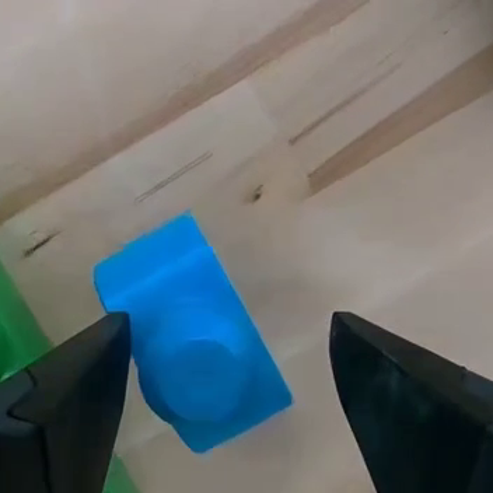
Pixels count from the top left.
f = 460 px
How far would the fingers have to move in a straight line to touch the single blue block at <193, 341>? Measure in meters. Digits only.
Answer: 0.017
